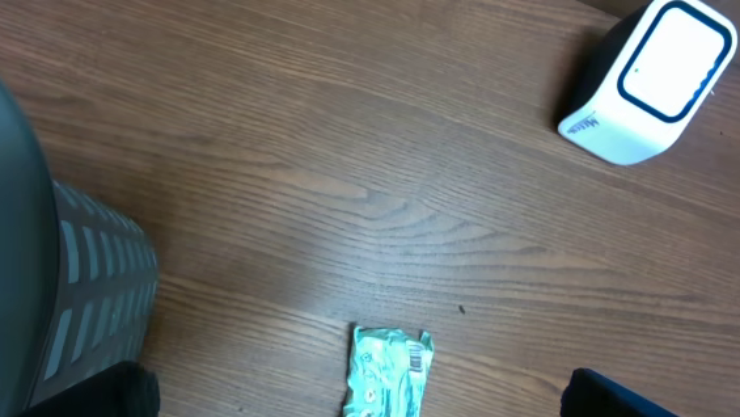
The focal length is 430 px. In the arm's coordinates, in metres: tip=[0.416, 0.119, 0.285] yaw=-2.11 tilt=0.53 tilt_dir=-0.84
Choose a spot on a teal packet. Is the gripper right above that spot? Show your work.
Teal packet: pixel (389, 356)
Spot straight below the gripper: (299, 290)
Gap right in the picture ≈ 0.078 m
Gap up in the picture ≈ -0.056 m
Picture right, in the arm's axes = (cos(yaw), sin(yaw)) = (cos(-2.11), sin(-2.11)) = (-0.513, -0.858)
Picture up, in the arm's axes = (-sin(yaw), cos(yaw)) = (0.858, -0.513)
Move = gap right × picture right + gap up × picture up = 0.078 × (-0.513, -0.858) + (-0.056) × (0.858, -0.513) = (-0.088, -0.038) m
Goal = tip + move = (0.416, 0.119) + (-0.088, -0.038) = (0.328, 0.081) m
Length of the move = √((-0.088)² + (-0.038)²) = 0.096 m
Lined up (within 0.02 m)? 0.096 ≥ 0.02, so no
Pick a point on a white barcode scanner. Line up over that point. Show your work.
White barcode scanner: pixel (666, 51)
Spot straight below the gripper: (299, 290)
Gap right in the picture ≈ 0.302 m
Gap up in the picture ≈ 0.205 m
Picture right, in the arm's axes = (cos(yaw), sin(yaw)) = (cos(-2.11), sin(-2.11)) = (-0.513, -0.858)
Picture up, in the arm's axes = (-sin(yaw), cos(yaw)) = (0.858, -0.513)
Move = gap right × picture right + gap up × picture up = 0.302 × (-0.513, -0.858) + 0.205 × (0.858, -0.513) = (0.021, -0.364) m
Goal = tip + move = (0.416, 0.119) + (0.021, -0.364) = (0.437, -0.245) m
Length of the move = √(0.021² + (-0.364)²) = 0.365 m
Already lined up (within 0.02 m)? 0.365 ≥ 0.02, so no
